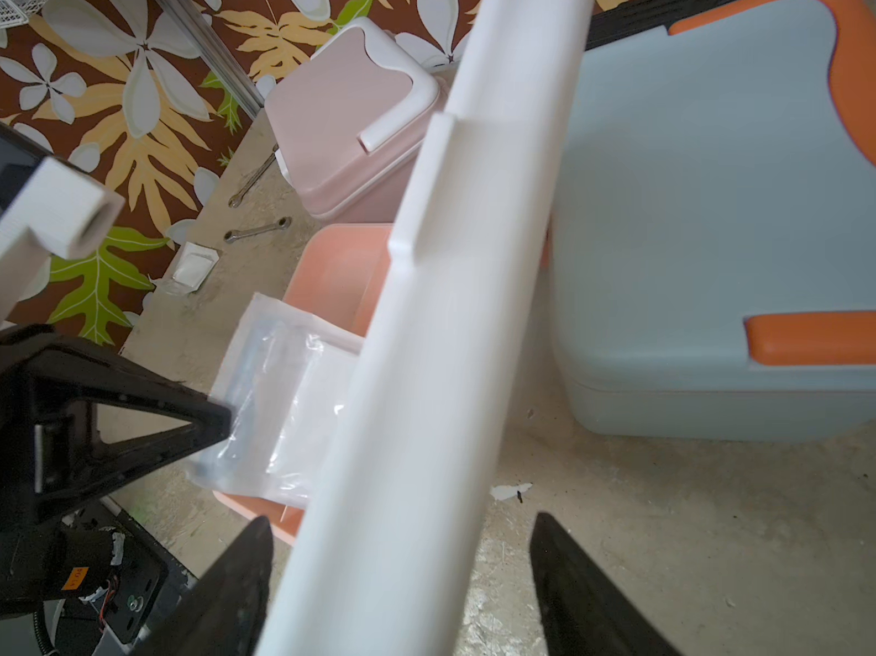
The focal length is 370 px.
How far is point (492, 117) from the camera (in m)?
0.078
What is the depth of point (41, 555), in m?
0.370
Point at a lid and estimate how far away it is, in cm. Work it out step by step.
Position in the image: (351, 107)
Edges: (287, 168), (412, 58)
Apparent size = sqrt((412 - 287)^2 + (168 - 58)^2) = 167 px
Actual size: about 14.7 cm
Depth = focal length * actual size / apparent size = 370 * 14.7 / 167 = 32.6 cm
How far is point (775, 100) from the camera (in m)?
0.181
